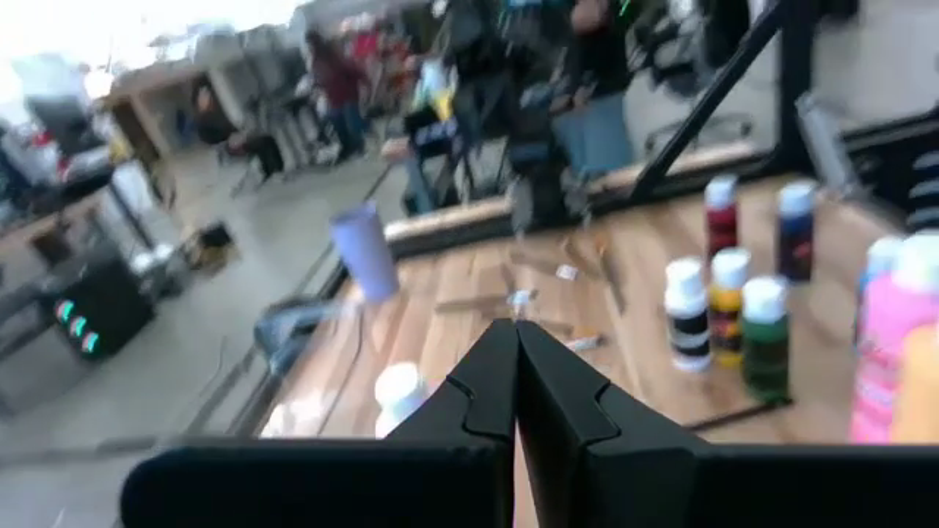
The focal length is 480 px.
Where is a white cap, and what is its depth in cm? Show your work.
Position in the image: (731, 258)
Edges: (731, 248), (731, 289)
Apparent size = 289 − 248 = 41 px
Physical size ≈ 3.5 cm
Depth = focal length × physical size ÷ apparent size = 480 × 3.5 ÷ 41 = 41.0 cm
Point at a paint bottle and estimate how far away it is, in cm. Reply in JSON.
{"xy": [685, 292], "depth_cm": 39.1}
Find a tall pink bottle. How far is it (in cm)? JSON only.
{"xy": [901, 299], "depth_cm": 24.3}
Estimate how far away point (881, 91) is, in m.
2.908
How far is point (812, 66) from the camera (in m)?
0.624
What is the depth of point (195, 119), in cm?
475.5
